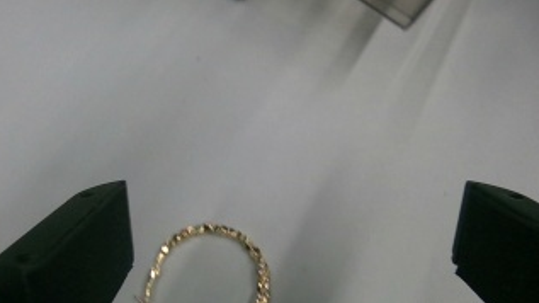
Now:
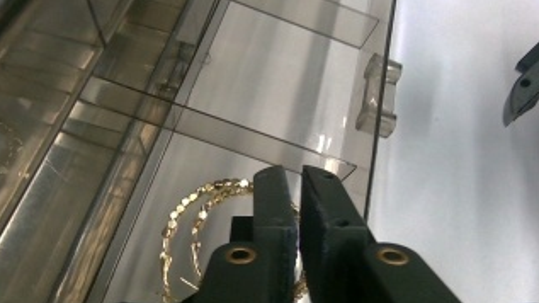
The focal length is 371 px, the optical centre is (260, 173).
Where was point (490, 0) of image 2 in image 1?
out of view
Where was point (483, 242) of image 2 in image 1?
out of view
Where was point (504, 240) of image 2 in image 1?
out of view
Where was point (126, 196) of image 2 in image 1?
out of view
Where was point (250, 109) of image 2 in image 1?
out of view
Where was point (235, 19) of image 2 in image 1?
out of view
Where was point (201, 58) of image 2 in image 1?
out of view
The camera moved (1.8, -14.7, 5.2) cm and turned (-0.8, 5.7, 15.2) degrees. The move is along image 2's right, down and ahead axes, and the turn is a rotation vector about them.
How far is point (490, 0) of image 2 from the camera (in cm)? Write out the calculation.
In image 1: out of view, so can't triangulate
Depth ≈ 23.8 cm
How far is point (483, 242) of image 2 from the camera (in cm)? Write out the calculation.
In image 1: out of view, so can't triangulate
Depth ≈ 17.0 cm
